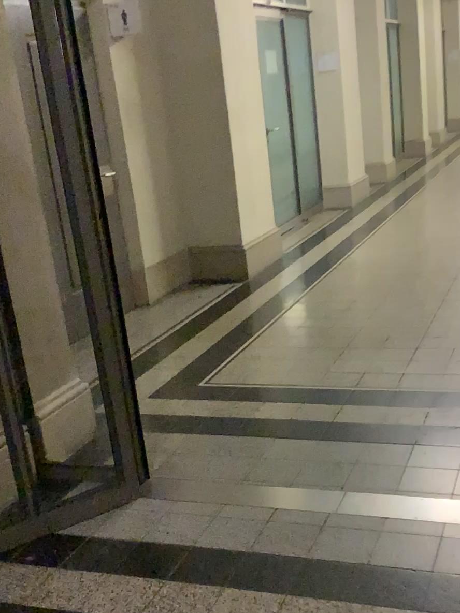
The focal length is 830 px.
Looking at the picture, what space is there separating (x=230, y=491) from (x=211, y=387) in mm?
1146

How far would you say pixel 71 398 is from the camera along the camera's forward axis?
365cm

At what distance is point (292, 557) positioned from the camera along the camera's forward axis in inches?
103

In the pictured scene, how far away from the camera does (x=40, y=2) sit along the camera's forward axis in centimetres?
272

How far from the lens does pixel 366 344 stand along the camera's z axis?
15.0 ft

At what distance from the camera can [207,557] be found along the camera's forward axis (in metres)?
2.67

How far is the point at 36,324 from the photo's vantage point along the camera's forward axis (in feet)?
11.6

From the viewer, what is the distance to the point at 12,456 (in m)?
3.21

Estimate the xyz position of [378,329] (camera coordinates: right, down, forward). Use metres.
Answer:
(0.86, 0.13, 4.79)

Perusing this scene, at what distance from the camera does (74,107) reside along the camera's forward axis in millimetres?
2824

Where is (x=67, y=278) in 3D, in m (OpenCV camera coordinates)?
(-0.70, -0.12, 3.62)

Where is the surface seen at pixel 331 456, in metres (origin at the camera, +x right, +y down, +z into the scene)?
(0.41, 0.61, 3.31)

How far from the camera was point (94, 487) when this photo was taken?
323 cm

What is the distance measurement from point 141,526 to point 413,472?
3.39 ft
